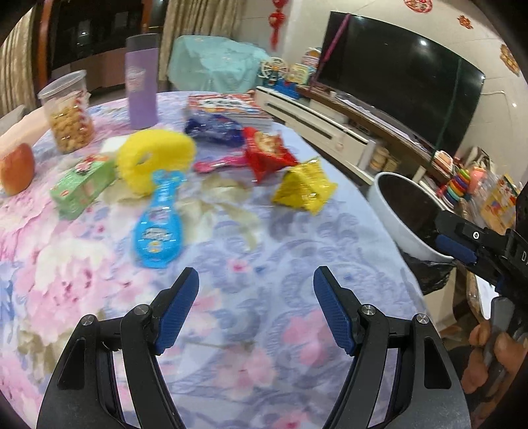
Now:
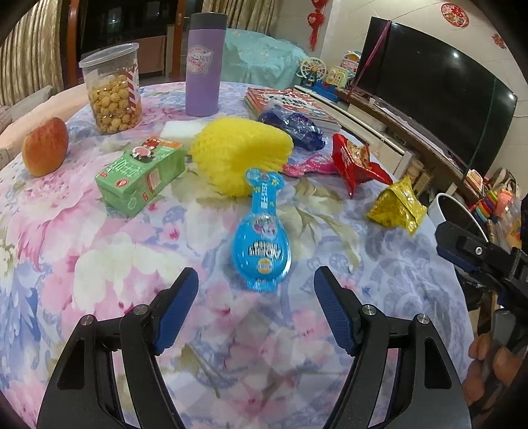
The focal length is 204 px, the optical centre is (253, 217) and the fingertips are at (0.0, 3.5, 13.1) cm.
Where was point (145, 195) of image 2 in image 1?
[84, 201]
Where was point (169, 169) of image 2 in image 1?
[103, 179]
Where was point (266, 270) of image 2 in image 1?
[155, 250]
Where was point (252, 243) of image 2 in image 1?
[145, 229]
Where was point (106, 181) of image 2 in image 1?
[55, 193]
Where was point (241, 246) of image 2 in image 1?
[139, 233]
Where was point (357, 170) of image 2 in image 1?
[265, 158]
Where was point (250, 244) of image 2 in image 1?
[143, 230]
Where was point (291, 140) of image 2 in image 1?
[191, 141]
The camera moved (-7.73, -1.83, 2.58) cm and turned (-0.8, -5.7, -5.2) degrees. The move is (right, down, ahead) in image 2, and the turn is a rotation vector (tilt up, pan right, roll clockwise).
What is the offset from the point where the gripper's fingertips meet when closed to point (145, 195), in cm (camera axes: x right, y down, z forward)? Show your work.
Same point in image 1: (84, 201)
Lens distortion: too large to triangulate
Depth by eye ≈ 16.6 cm
Right of the camera ≈ -9.9 cm
Down from the camera ≈ -2.0 cm
From the fingertips = (right, down, depth) − fingertips = (-9.9, -2.0, 16.6) − (0.0, 3.5, 13.1) = (-9.9, -5.5, 3.5) cm
If I closed now, would that point be between the fingertips? no
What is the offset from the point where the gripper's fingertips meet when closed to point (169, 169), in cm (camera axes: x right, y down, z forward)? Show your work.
Same point in image 1: (103, 179)
Lens distortion: too large to triangulate
Depth by eye ≈ 18.6 cm
Right of the camera ≈ -8.4 cm
Down from the camera ≈ -4.7 cm
From the fingertips = (right, down, depth) − fingertips = (-8.4, -4.7, 18.6) − (0.0, 3.5, 13.1) = (-8.4, -8.2, 5.5) cm
If I closed now, would that point be between the fingertips? no
